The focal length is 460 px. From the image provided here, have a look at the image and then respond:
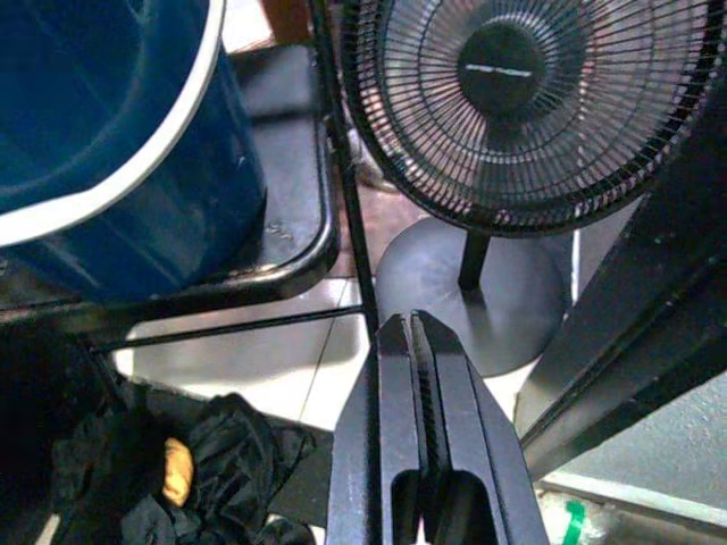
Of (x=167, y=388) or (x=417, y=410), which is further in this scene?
(x=167, y=388)

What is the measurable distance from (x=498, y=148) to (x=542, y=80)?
7.8cm

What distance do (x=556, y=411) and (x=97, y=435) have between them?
652 millimetres

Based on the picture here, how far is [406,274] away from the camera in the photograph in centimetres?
84.3

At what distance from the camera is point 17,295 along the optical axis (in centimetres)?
45.1

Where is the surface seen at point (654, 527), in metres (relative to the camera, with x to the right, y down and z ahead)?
(0.379, 0.342, 0.597)

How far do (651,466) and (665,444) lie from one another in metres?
0.07

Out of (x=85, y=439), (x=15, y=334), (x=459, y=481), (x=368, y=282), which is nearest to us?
(x=459, y=481)

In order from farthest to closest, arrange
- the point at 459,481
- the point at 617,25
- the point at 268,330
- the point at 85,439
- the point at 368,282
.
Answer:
the point at 268,330, the point at 85,439, the point at 368,282, the point at 617,25, the point at 459,481

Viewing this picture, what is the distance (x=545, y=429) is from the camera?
20.93 inches

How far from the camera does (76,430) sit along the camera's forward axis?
0.72 meters

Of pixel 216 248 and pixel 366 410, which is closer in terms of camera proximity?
pixel 366 410

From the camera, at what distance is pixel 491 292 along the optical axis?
79.9 centimetres

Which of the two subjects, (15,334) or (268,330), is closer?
(15,334)

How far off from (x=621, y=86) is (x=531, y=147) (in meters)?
0.09

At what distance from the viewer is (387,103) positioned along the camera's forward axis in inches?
18.89

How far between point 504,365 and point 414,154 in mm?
405

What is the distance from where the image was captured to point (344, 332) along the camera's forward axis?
824mm

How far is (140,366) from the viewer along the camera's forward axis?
0.82 m

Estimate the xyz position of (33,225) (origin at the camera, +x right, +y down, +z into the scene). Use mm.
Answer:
(-198, -24, 275)

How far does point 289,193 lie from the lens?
1.565 ft

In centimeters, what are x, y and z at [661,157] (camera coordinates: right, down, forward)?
(26.5, -9.6, 40.8)

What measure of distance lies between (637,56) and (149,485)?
2.496ft
